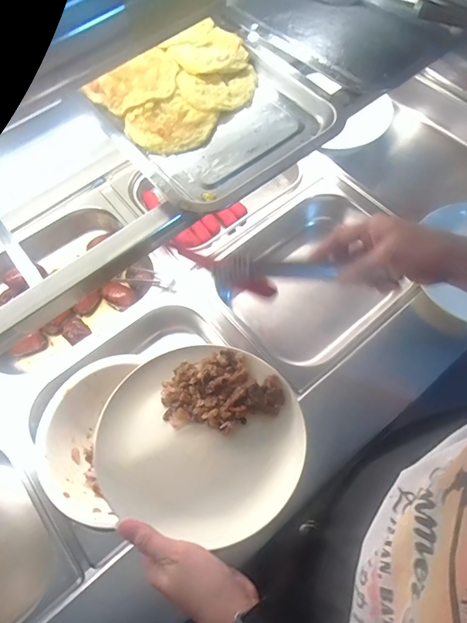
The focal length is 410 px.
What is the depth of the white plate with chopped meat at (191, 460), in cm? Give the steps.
Edges: (93, 447), (307, 447)
Physical size: about 23.8 cm
Size in pixels = 307 - 93 = 214 px
Distance from the camera = focal length * physical size / size in pixels = 410 * 23.8 / 214 = 45.6 cm
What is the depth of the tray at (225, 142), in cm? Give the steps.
Edges: (145, 176), (294, 77)
Physical size: about 19.2 cm
Size in pixels = sqrt((294 - 145)^2 + (176 - 77)^2) = 179 px
Distance from the camera = focal length * physical size / size in pixels = 410 * 19.2 / 179 = 44.0 cm
